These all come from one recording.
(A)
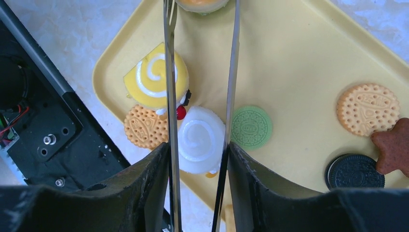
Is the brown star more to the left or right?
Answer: Right.
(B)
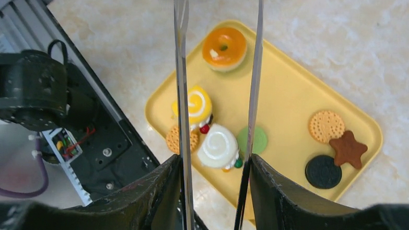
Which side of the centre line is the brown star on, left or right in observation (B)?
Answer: Right.
